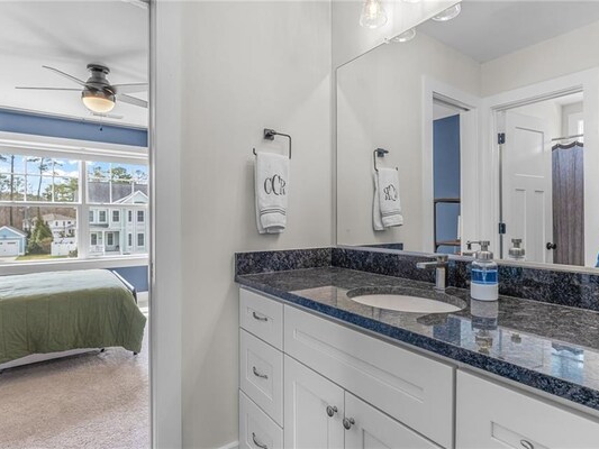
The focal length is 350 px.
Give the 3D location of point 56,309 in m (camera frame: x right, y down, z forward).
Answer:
(-1.81, 0.63, 2.71)

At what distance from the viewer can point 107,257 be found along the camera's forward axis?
4634mm

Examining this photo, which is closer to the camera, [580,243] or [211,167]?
[580,243]

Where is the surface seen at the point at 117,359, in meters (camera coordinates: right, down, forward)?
(-1.52, 1.14, 3.00)

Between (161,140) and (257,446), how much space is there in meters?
1.33

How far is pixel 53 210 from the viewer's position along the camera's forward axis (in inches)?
173

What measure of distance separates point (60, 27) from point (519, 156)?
9.37ft

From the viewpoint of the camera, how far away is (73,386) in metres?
2.56

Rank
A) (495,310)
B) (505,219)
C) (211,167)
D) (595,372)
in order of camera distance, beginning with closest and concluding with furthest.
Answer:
(595,372)
(495,310)
(505,219)
(211,167)

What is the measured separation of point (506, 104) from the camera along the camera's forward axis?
120 cm

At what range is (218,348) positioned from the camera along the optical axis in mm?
1588

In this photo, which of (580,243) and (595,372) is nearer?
(595,372)

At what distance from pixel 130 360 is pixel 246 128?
2359 millimetres

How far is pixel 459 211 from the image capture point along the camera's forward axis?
1.39 meters

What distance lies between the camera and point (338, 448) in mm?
1035

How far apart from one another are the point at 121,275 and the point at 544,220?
4.88m

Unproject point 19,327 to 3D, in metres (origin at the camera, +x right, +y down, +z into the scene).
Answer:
(-2.00, 0.74, 2.60)

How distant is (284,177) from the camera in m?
1.68

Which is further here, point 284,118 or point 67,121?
point 67,121

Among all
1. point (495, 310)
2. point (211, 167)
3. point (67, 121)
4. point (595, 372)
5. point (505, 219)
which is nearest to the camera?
point (595, 372)

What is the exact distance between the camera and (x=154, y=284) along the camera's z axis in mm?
1445

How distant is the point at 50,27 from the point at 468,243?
289cm

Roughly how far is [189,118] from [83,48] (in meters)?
1.88
